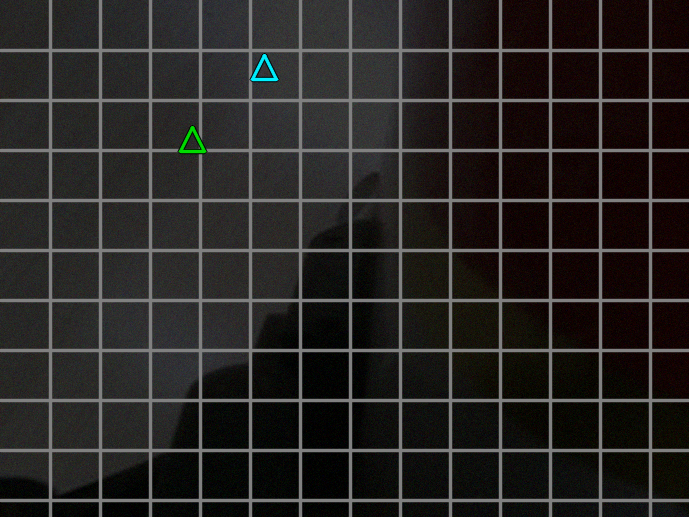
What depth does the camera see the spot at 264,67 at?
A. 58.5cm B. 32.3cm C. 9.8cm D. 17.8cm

B

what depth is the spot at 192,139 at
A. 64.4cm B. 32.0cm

B

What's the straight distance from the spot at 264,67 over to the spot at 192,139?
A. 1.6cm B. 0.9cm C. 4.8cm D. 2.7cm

C

